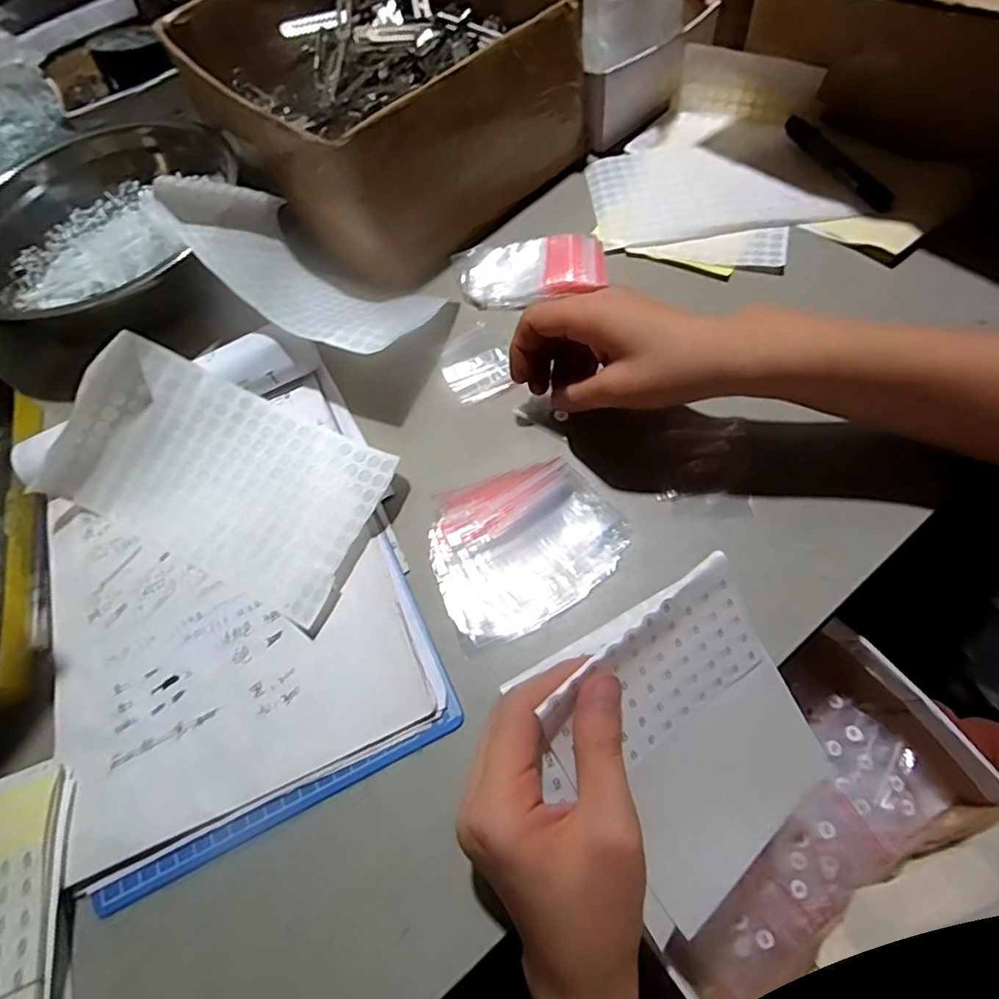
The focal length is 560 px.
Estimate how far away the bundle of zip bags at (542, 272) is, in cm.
46.1
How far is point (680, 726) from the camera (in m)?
0.281
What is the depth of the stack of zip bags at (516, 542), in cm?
35.4
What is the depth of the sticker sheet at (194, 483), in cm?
37.4
